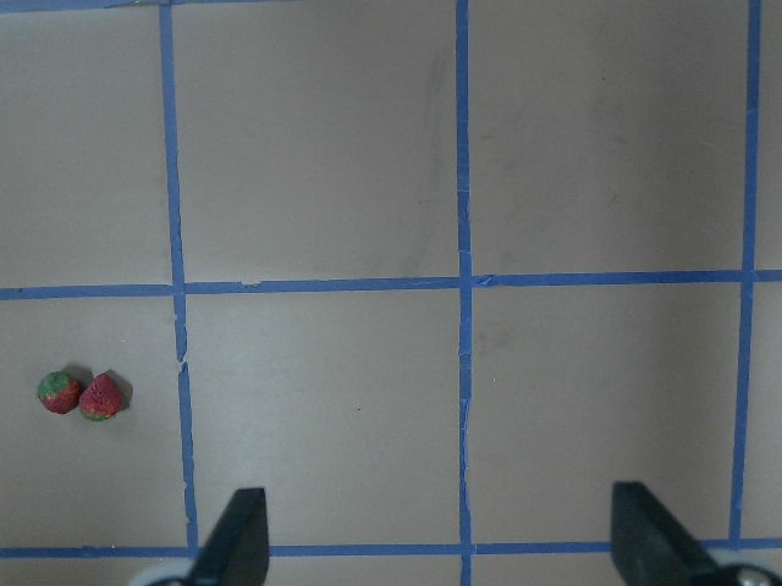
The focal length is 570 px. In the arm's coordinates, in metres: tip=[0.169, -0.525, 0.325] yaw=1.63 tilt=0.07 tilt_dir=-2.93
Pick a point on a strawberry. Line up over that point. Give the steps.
Strawberry: at (102, 399)
Where the gripper would land: (415, 349)
Error right in the picture ≈ -0.261 m
Error up in the picture ≈ -0.035 m
Picture right, in the arm's axes = (cos(yaw), sin(yaw)) = (cos(1.63), sin(1.63)) = (-0.059, 0.998)
Picture up, in the arm's axes = (-sin(yaw), cos(yaw)) = (-0.998, -0.059)
Move = error right · picture right + error up · picture up = -0.261 · (-0.059, 0.998) + (-0.035) · (-0.998, -0.059) = (0.050, -0.258) m
Target = tip + move = (0.169, -0.525) + (0.050, -0.258) = (0.219, -0.783) m
Length of the move = √(0.050² + (-0.258)²) = 0.263 m
Lined up to begin with (within 0.02 m)? 0.263 ≥ 0.02, so no
